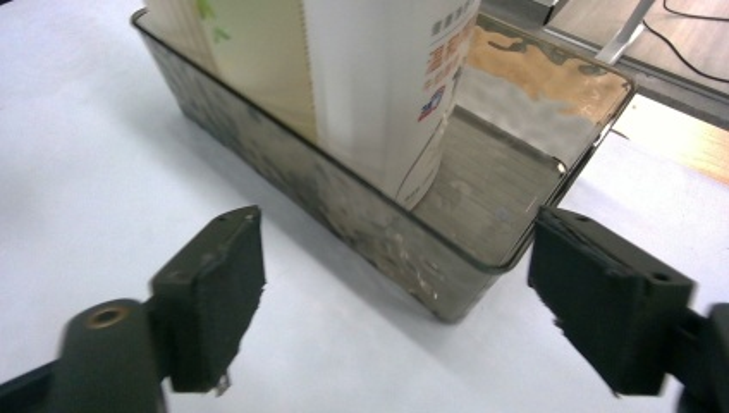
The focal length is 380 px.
> Given the white bottle located at x=379, y=85 and point x=282, y=162, return the one farther from the camera.
point x=282, y=162
> Can you tell if point x=664, y=136 is more than 70 centimetres away from the camera? Answer yes or no.
no
> Let me know the depth of point x=425, y=169. In centimeters, please. Round it. Write numbers in words.
twenty-one centimetres
> Which has more distance from the camera: point x=293, y=322 or point x=415, y=45?
point x=293, y=322
